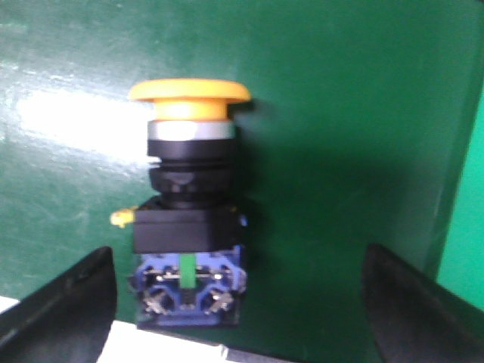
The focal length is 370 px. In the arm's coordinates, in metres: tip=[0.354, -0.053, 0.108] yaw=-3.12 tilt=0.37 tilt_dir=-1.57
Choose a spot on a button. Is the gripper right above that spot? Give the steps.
Button: pixel (187, 205)
Where the gripper would land: (249, 274)
Error right in the image ≈ -0.017 m
Error up in the image ≈ 0.022 m
Image right, in the arm's axes = (cos(yaw), sin(yaw)) = (cos(-3.12), sin(-3.12)) = (-1.000, -0.022)
Image up, in the arm's axes = (-sin(yaw), cos(yaw)) = (0.022, -1.000)
Move = error right × image right + error up × image up = -0.017 × (-1.000, -0.022) + 0.022 × (0.022, -1.000) = (0.017, -0.022) m
New position = tip + move = (0.354, -0.053) + (0.017, -0.022) = (0.371, -0.075) m
Length of the move = √(0.017² + (-0.022)²) = 0.028 m
Lined up (within 0.02 m)? 0.028 ≥ 0.02, so no
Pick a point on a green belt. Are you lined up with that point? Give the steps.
Green belt: pixel (340, 151)
Where the gripper would land: (249, 274)
Error right in the image ≈ 0.037 m
Error up in the image ≈ 0.039 m
Image right, in the arm's axes = (cos(yaw), sin(yaw)) = (cos(-3.12), sin(-3.12)) = (-1.000, -0.022)
Image up, in the arm's axes = (-sin(yaw), cos(yaw)) = (0.022, -1.000)
Move = error right × image right + error up × image up = 0.037 × (-1.000, -0.022) + 0.039 × (0.022, -1.000) = (-0.036, -0.040) m
New position = tip + move = (0.354, -0.053) + (-0.036, -0.040) = (0.318, -0.093) m
Length of the move = √((-0.036)² + (-0.040)²) = 0.054 m
Lined up (within 0.02 m)? 0.054 ≥ 0.02, so no
